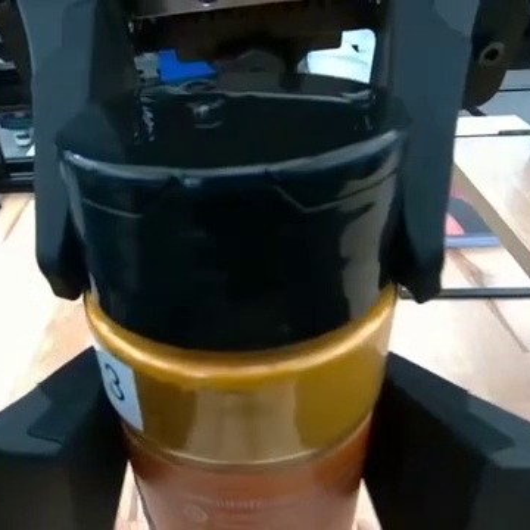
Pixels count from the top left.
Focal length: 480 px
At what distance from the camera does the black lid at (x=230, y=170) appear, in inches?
1.9 in

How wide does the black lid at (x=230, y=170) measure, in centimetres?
3.8 cm

